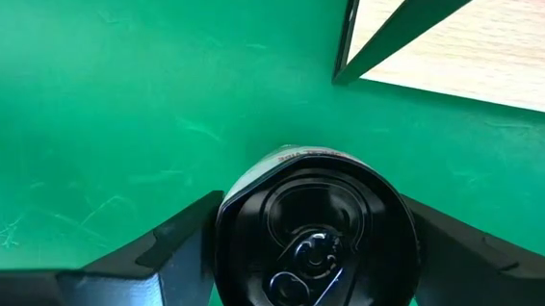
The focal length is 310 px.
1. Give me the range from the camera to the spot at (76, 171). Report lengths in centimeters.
About 25.3cm
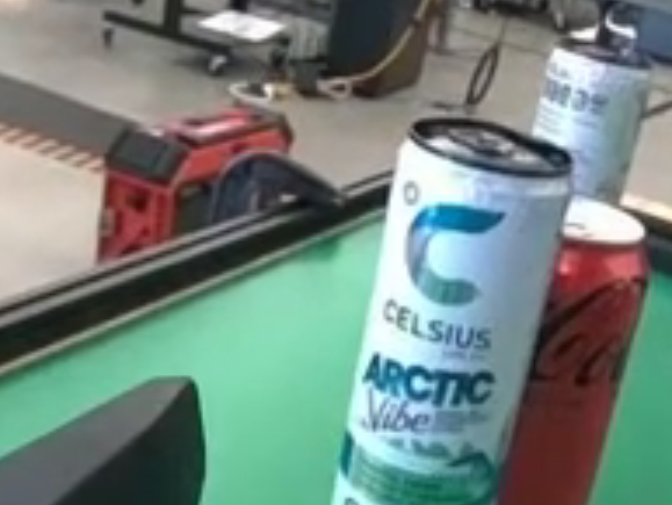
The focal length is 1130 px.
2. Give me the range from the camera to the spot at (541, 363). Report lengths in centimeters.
About 40.0cm
